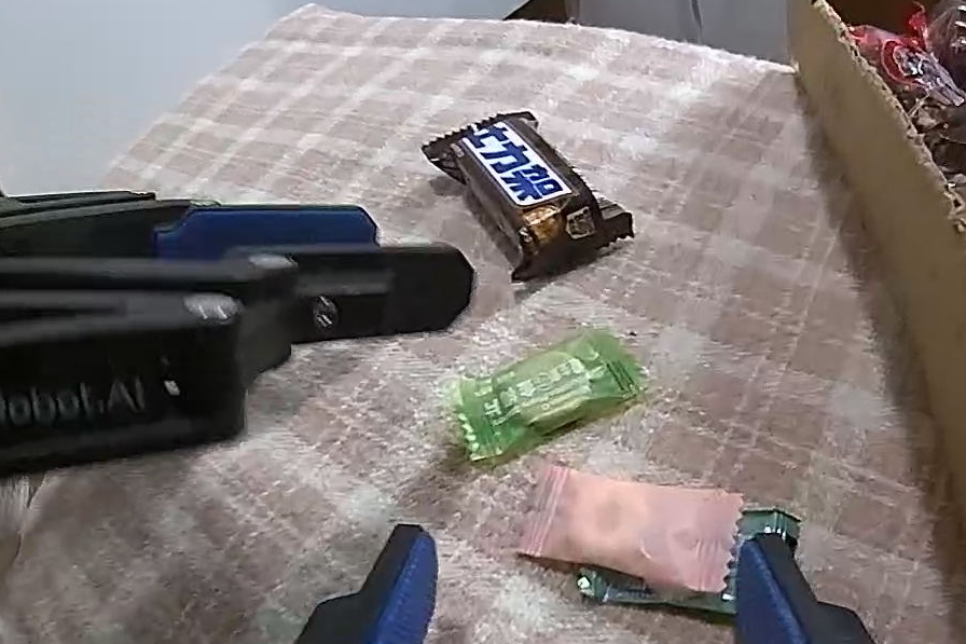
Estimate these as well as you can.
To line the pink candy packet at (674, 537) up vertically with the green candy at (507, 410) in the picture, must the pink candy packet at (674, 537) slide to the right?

No.

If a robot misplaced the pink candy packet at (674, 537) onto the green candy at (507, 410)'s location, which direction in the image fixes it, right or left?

Right.

